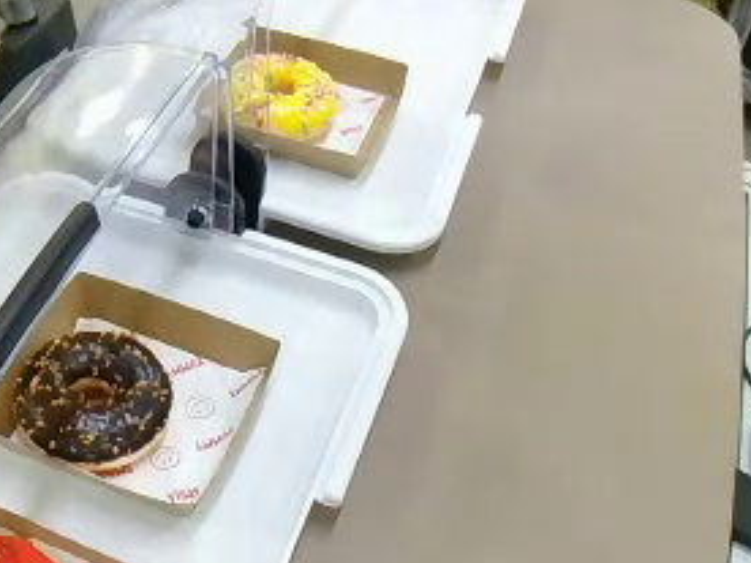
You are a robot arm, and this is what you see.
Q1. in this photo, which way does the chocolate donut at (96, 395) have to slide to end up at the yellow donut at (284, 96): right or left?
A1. right

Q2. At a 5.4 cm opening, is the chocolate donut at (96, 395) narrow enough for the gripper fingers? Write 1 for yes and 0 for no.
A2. 0

